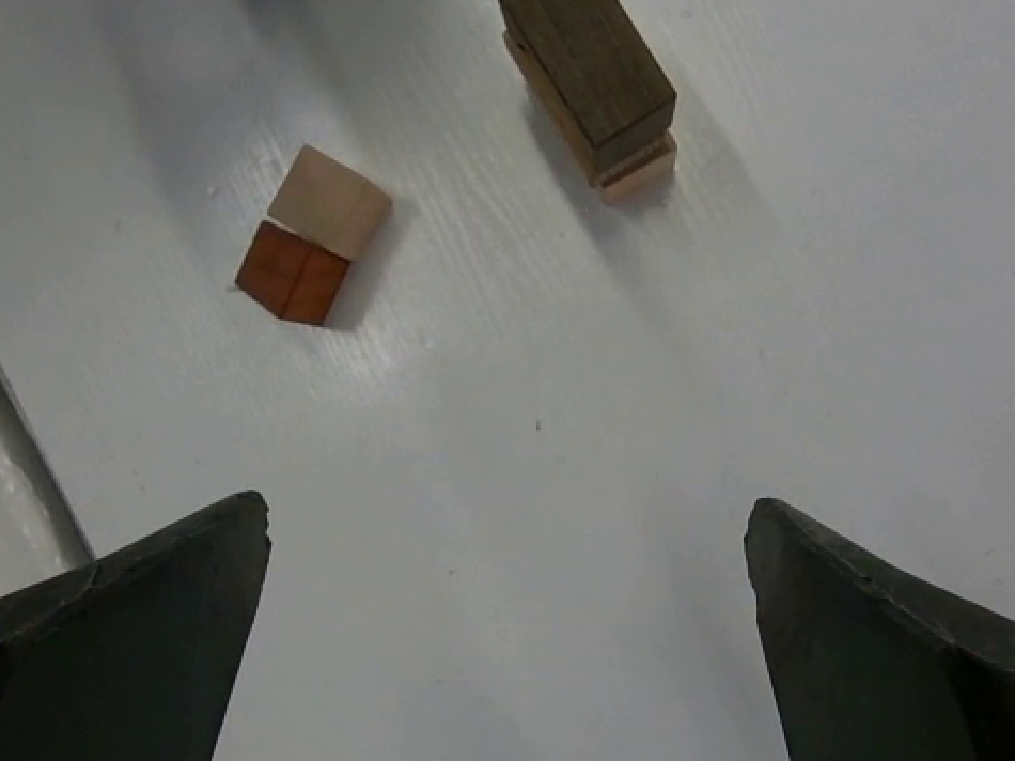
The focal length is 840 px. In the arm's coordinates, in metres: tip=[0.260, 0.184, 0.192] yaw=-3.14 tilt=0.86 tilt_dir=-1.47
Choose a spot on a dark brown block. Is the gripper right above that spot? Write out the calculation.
Dark brown block: pixel (563, 11)
Going straight down, the gripper lands at: (578, 451)
Gap right in the image: about 0.001 m
Gap up in the image: about 0.138 m
Image right, in the arm's axes = (cos(yaw), sin(yaw)) = (cos(-3.14), sin(-3.14)) = (-1.000, -0.002)
Image up, in the arm's axes = (-sin(yaw), cos(yaw)) = (0.002, -1.000)
Move = gap right * image right + gap up * image up = 0.001 * (-1.000, -0.002) + 0.138 * (0.002, -1.000) = (-0.001, -0.138) m
New position = tip + move = (0.260, 0.184) + (-0.001, -0.138) = (0.259, 0.046) m
Distance to move = sqrt((-0.001)^2 + (-0.138)^2) = 0.138 m
Lined up (within 0.02 m)? 0.138 >= 0.02, so no
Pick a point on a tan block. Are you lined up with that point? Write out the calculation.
Tan block: pixel (325, 202)
Going straight down, the gripper lands at: (578, 451)
Gap right in the image: about -0.091 m
Gap up in the image: about 0.093 m
Image right, in the arm's axes = (cos(yaw), sin(yaw)) = (cos(-3.14), sin(-3.14)) = (-1.000, -0.002)
Image up, in the arm's axes = (-sin(yaw), cos(yaw)) = (0.002, -1.000)
Move = gap right * image right + gap up * image up = -0.091 * (-1.000, -0.002) + 0.093 * (0.002, -1.000) = (0.091, -0.093) m
New position = tip + move = (0.260, 0.184) + (0.091, -0.093) = (0.351, 0.091) m
Distance to move = sqrt(0.091^2 + (-0.093)^2) = 0.130 m
Lined up (within 0.02 m)? 0.130 >= 0.02, so no
